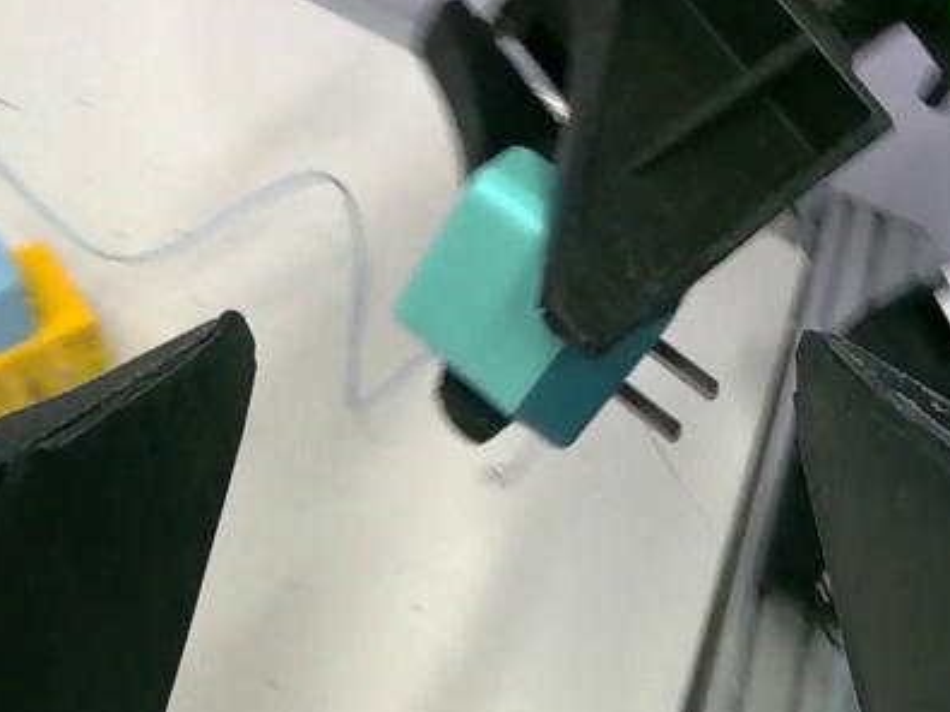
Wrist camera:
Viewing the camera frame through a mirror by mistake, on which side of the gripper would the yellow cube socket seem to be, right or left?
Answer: right
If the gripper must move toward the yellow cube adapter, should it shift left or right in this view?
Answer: left
